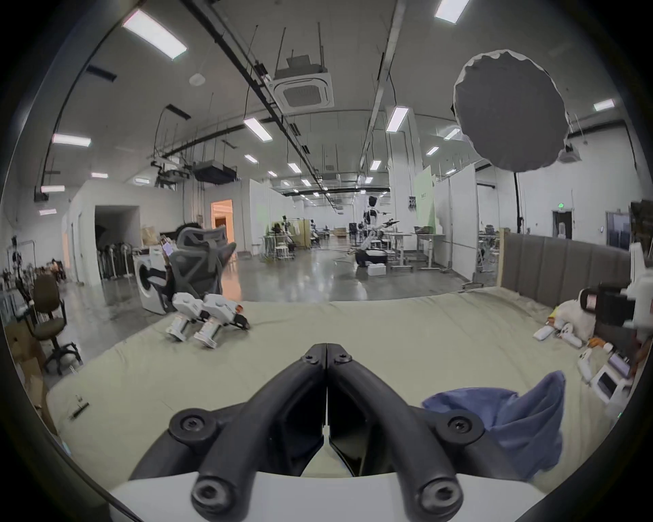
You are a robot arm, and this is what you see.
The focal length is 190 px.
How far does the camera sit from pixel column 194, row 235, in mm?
~991 millimeters
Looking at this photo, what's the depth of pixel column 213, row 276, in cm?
~126.5 centimeters
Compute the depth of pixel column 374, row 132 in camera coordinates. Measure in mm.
~5587 millimeters
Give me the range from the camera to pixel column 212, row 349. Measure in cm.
~55.9 centimeters
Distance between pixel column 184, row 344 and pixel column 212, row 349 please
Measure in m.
~0.140 meters
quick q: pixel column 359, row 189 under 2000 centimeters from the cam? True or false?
true
